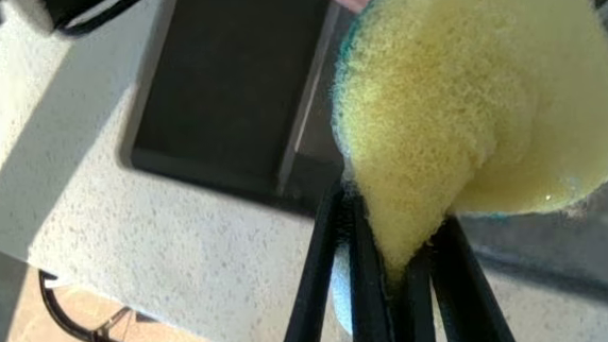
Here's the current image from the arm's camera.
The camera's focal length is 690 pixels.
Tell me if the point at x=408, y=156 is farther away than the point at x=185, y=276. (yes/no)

No

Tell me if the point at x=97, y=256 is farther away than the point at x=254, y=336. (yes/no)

Yes

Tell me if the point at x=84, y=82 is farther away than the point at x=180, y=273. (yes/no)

Yes

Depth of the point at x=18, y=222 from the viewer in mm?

594 millimeters

